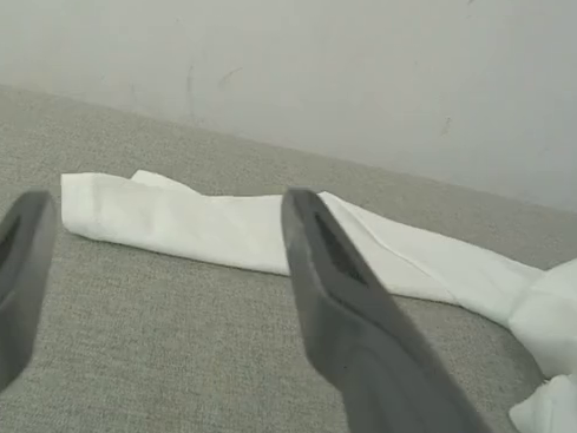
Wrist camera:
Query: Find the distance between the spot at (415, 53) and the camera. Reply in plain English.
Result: The spot at (415, 53) has a depth from the camera of 57.0cm.
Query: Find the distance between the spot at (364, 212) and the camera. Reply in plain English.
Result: The spot at (364, 212) has a depth from the camera of 37.6cm.
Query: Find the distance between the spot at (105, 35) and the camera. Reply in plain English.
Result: The spot at (105, 35) has a depth from the camera of 54.1cm.
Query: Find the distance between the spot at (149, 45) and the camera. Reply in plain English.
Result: The spot at (149, 45) has a depth from the camera of 55.0cm.
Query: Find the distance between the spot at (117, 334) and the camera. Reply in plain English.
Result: The spot at (117, 334) has a depth from the camera of 24.9cm.
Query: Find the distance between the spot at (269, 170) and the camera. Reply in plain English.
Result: The spot at (269, 170) has a depth from the camera of 40.9cm.
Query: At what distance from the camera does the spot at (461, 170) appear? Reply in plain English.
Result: The spot at (461, 170) lies at roughly 65.2cm from the camera.
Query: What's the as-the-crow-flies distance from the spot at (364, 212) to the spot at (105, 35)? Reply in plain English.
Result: The real-world distance between the spot at (364, 212) and the spot at (105, 35) is approximately 32.8cm.
